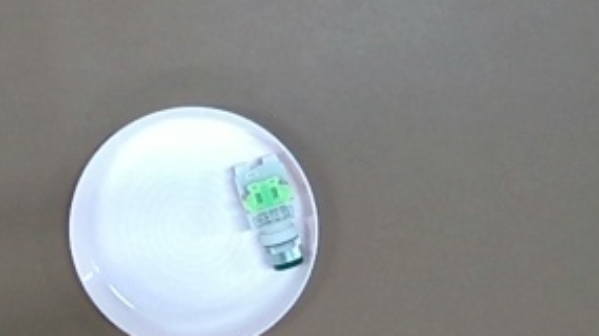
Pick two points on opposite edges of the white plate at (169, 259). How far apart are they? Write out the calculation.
True size ~ 18.3 cm
Opposite edges: (70, 229), (316, 229)
Size in pixels = 316 - 70 = 246 px
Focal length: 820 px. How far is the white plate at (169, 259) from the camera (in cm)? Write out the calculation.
Distance from the camera = focal length * true size / size in pixels = 820 * 18.3 / 246 = 61.0 cm
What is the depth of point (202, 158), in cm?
61.0
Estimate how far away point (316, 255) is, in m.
0.616
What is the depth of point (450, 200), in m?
0.608
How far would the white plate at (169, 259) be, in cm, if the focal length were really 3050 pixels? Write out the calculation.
Distance from the camera = focal length * true size / size in pixels = 3050 * 18.3 / 246 = 226.9 cm
